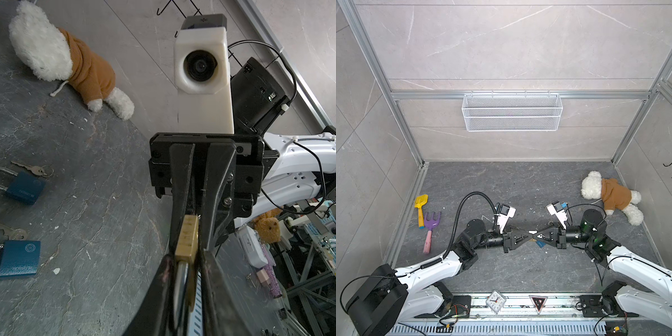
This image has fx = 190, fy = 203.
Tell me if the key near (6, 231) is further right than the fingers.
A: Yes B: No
B
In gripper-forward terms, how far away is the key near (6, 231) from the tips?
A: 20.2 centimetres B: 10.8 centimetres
B
